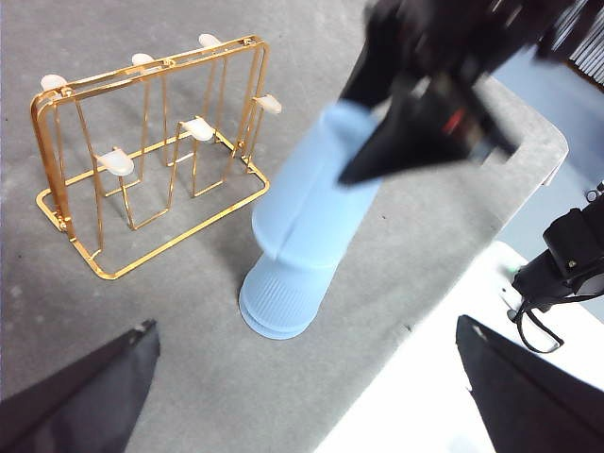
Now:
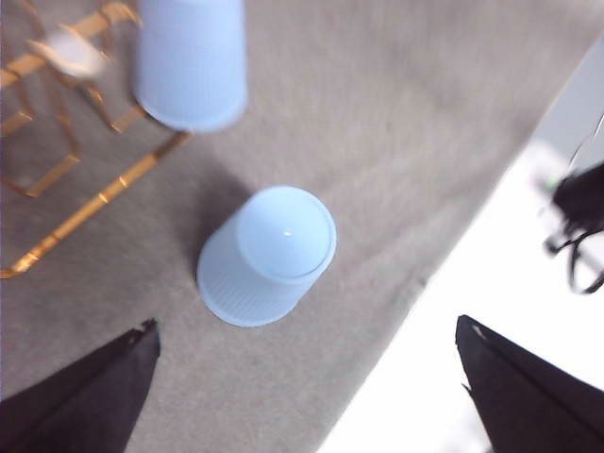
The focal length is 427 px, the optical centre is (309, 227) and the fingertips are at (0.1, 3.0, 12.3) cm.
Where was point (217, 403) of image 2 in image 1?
[245, 391]
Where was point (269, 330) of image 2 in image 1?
[288, 344]
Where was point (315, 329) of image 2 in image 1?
[323, 349]
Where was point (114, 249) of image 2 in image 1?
[184, 271]
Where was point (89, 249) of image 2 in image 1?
[167, 269]
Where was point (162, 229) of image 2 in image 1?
[218, 262]
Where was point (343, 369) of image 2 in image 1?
[344, 383]
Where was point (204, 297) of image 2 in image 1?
[242, 312]
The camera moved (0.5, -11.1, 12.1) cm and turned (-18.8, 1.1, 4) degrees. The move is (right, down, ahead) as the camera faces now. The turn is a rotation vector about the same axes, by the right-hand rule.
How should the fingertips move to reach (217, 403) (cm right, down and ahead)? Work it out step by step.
Match in image 1: (245, 391)
Lens distortion: small
Corrected for the turn = (245, 391) rotated by (18.8, -1.1, -4) degrees = (247, 248)
Shift in y = 248 - 403 = -155 px
Pixels from centre = 248 - 227 = 21 px
Depth = (focal length * move down - pixels from centre * move ahead) / shift = (427 * (-11.1) - 21 * 12.1) / (-155) = (-4739.7 - 254.1) / (-155) = -4993.8 / (-155) = 32.2 cm
Right of the camera = (x - centre x) * depth / focal length = (217 - 309) * 32.2 / 427 = -6.9 cm
Down from the camera = (y - centre y) * depth / focal length = (403 - 227) * 32.2 / 427 = 13.3 cm
From the fingertips = (right, down, depth) - fingertips = (-6.9, 13.3, 32.2) - (0.1, 3.0, 12.3) = (-7.0, 10.3, 19.9) cm
Would the fingertips close on that exact spot? no
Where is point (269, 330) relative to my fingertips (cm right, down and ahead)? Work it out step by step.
Match in image 1: (288, 344)
Lens distortion: small
Corrected for the turn = (288, 344) rotated by (18.8, -1.1, -4) degrees = (284, 203)
Shift in y = 203 - 330 = -127 px
Pixels from centre = 203 - 227 = -24 px
Depth = (focal length * move down - pixels from centre * move ahead) / shift = (427 * (-11.1) - (-24) * 12.1) / (-127) = (-4739.7 - (-290.4)) / (-127) = -4449.3 / (-127) = 35.0 cm
Right of the camera = (x - centre x) * depth / focal length = (269 - 309) * 35.0 / 427 = -3.3 cm
Down from the camera = (y - centre y) * depth / focal length = (330 - 227) * 35.0 / 427 = 8.4 cm
From the fingertips = (right, down, depth) - fingertips = (-3.3, 8.4, 35.0) - (0.1, 3.0, 12.3) = (-3.4, 5.4, 22.7) cm
Would the fingertips close on that exact spot? no
